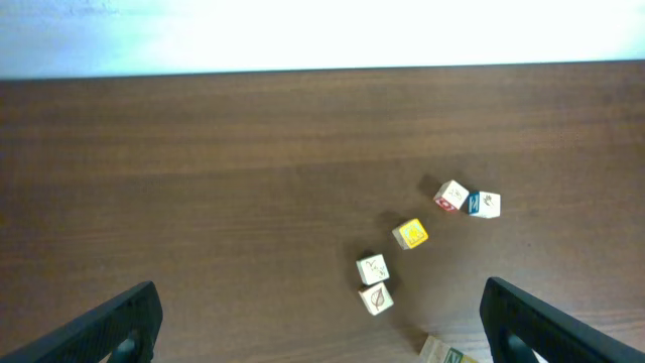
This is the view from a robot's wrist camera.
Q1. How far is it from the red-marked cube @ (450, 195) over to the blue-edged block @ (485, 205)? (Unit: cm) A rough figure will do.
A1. 5 cm

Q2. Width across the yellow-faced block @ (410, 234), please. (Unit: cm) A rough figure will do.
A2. 4 cm

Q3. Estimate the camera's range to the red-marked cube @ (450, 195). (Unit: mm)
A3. 447 mm

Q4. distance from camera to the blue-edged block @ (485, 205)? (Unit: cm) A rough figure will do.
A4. 45 cm

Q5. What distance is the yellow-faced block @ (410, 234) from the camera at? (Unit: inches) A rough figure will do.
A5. 17 in

